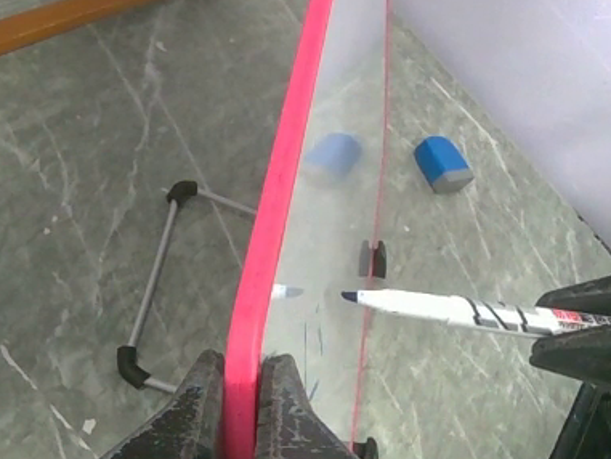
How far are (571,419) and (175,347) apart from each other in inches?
14.30

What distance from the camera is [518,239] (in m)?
0.694

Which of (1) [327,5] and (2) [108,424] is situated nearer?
(1) [327,5]

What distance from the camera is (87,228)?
428mm

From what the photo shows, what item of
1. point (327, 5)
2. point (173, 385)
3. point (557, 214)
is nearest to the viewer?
point (327, 5)

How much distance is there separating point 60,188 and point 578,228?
0.572 metres

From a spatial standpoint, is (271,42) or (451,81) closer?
(271,42)

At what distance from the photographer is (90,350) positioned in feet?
1.263

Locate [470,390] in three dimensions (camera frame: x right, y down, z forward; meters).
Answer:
(0.129, 0.127, 0.541)

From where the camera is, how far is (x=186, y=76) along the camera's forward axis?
554 mm

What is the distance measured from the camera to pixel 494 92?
33.37 inches

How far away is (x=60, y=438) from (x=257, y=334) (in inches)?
10.52

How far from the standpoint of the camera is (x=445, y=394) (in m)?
0.522

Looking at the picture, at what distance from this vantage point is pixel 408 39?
78.9cm

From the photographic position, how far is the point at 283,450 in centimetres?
8.9

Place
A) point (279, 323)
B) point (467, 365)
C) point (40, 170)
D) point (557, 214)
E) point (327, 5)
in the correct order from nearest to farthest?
point (279, 323) → point (327, 5) → point (40, 170) → point (467, 365) → point (557, 214)

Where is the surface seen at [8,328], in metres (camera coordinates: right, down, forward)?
(-0.161, 0.054, 0.366)

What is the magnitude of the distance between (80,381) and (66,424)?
0.086ft

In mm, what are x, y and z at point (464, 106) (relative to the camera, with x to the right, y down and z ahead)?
(173, -133, 777)

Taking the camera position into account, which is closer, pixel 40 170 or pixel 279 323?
pixel 279 323

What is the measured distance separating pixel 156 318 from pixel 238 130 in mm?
191

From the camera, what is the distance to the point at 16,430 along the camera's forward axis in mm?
339

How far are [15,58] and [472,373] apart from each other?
410mm
